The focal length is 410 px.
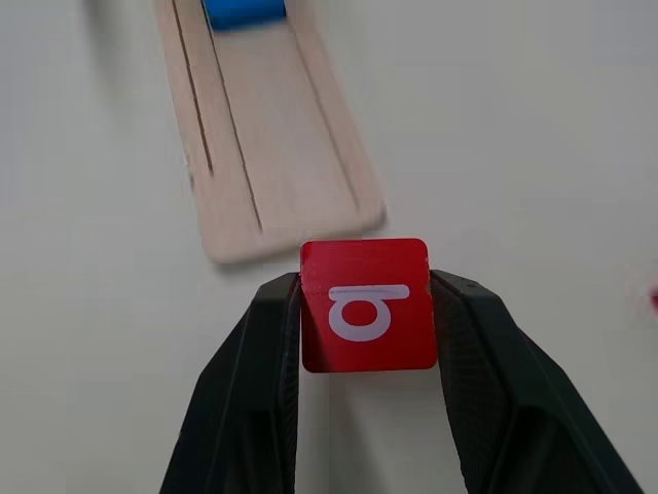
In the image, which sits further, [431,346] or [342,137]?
[342,137]

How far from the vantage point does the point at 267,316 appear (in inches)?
3.02

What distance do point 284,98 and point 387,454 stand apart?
12.5cm

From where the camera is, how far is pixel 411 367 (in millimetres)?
92

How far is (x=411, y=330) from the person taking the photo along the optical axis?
0.307ft

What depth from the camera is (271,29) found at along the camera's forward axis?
6.39 inches

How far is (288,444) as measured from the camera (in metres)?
0.07

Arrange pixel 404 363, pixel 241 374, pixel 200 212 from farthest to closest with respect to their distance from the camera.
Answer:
pixel 200 212 → pixel 404 363 → pixel 241 374

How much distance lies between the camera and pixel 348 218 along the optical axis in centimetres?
13.9

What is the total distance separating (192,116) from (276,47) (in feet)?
0.14

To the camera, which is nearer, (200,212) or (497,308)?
(497,308)

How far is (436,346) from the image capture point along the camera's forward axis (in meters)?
0.09

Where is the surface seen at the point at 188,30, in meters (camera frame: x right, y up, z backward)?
(-0.054, 0.086, -0.160)

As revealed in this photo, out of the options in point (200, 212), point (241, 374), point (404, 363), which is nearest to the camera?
point (241, 374)

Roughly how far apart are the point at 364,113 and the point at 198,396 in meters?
0.12

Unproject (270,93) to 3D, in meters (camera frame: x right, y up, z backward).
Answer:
(-0.020, 0.058, -0.153)

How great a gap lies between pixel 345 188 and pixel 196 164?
5.3 centimetres

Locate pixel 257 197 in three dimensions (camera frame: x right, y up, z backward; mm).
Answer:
(-23, 17, -139)

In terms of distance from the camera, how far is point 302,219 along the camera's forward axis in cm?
13.8

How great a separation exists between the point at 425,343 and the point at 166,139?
0.12m

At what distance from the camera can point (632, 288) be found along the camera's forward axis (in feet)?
0.46

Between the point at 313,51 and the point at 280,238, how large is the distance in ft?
0.26

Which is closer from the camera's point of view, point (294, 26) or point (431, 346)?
point (431, 346)
